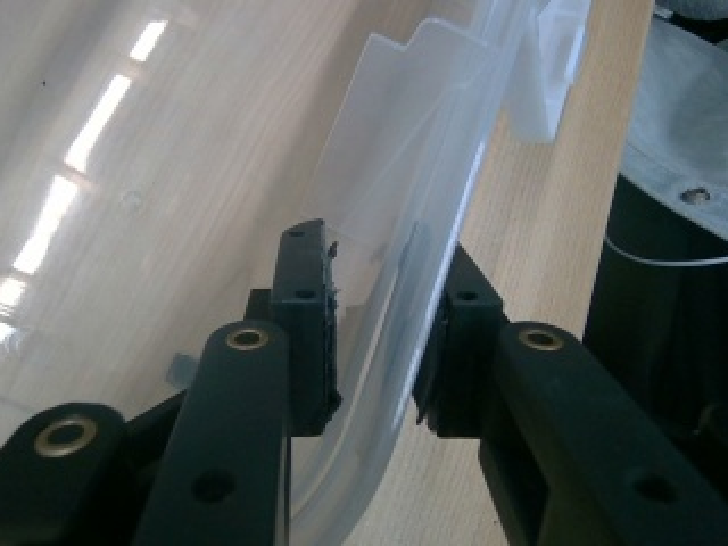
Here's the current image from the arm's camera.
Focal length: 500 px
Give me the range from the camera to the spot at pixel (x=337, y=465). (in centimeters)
8.5 cm
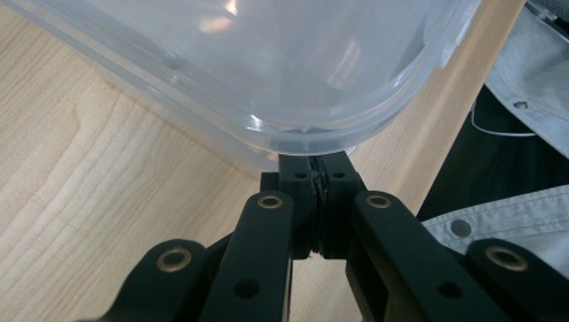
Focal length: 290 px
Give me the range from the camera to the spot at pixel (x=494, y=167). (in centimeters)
25.4 cm
